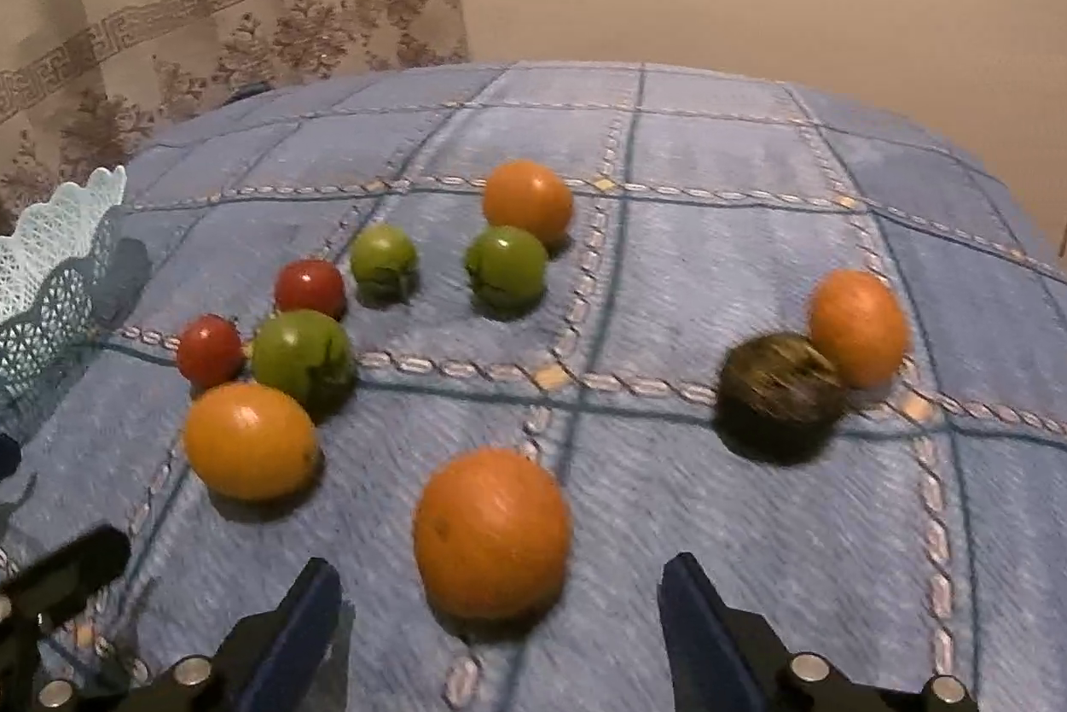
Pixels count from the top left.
- Would pushing the shrivelled dark fruit @ (783,398) to the left, as seen from the camera, move it toward the small green tomato @ (503,263)?
= yes
- If this image were mirrored top-to-bottom, would the shrivelled dark fruit @ (783,398) then be to the right or left of the red fruit @ (209,356)?
= right
- To slide the red fruit @ (209,356) until it touches the small green tomato @ (503,263), which way, left or right, must the red fruit @ (209,356) be pushed as seen in the image?
= right
